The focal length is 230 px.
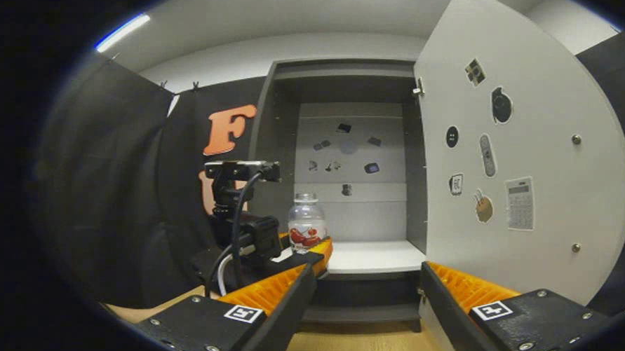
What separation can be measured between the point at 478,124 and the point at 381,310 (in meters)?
0.580

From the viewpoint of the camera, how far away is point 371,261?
486 millimetres

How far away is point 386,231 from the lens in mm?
732

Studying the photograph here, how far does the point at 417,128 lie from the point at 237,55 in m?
1.559

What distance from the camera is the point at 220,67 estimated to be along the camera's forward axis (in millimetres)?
1433

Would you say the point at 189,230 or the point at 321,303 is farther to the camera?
the point at 189,230

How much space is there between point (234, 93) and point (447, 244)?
1.094 m

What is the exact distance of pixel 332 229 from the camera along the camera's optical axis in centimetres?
77.3

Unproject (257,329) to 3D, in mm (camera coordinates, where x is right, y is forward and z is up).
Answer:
(-28, 69, -70)

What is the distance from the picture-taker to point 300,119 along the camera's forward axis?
84.2cm

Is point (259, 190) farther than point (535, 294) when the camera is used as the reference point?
Yes

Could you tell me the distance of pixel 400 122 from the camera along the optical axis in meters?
0.780

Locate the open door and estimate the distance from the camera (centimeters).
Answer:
(532, 155), 12.6 centimeters

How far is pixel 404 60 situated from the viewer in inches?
19.95

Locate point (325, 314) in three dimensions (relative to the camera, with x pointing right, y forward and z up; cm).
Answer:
(1.0, 51.1, -43.8)

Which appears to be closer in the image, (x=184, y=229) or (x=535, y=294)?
(x=535, y=294)

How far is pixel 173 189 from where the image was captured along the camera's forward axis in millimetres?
928

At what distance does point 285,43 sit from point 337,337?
192.5 cm

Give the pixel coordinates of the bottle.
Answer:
[306, 224]
